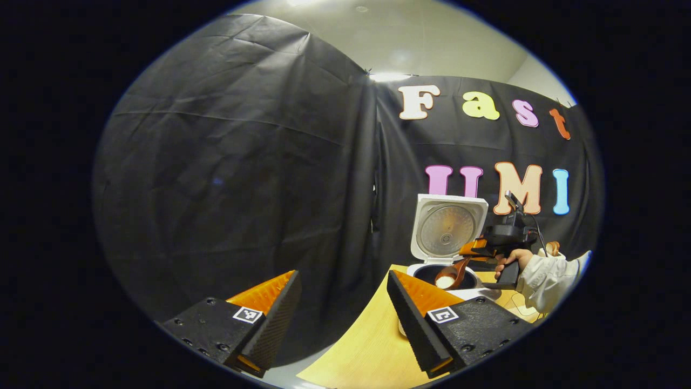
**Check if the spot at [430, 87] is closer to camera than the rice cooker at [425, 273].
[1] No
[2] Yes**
[1] No

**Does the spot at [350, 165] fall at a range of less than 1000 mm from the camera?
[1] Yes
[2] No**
[1] Yes

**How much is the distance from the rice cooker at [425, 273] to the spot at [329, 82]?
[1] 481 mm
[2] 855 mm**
[2] 855 mm

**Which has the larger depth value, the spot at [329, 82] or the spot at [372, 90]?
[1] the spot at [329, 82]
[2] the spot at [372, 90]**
[2] the spot at [372, 90]

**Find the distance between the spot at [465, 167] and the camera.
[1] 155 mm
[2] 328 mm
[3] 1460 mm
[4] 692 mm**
[4] 692 mm

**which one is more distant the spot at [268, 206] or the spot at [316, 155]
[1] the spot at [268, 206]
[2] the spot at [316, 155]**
[2] the spot at [316, 155]

